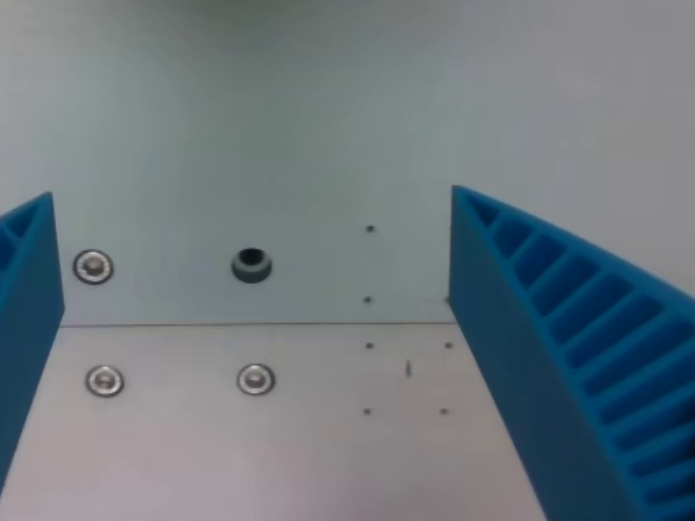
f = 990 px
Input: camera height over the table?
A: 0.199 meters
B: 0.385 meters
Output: B
